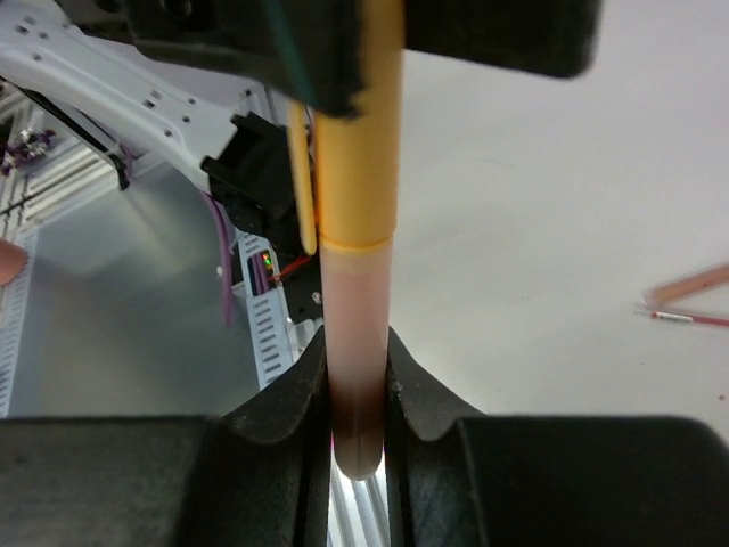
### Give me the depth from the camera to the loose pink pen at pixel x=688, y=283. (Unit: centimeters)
33.4 centimeters

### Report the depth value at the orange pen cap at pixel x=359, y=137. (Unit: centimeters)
6.9 centimeters

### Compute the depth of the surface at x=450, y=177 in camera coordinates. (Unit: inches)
18.1 inches

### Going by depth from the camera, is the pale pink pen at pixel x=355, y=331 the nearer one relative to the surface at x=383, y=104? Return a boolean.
False

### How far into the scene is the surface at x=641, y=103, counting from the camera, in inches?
16.4 inches

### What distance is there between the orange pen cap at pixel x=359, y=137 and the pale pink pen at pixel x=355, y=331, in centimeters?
4.2 centimeters

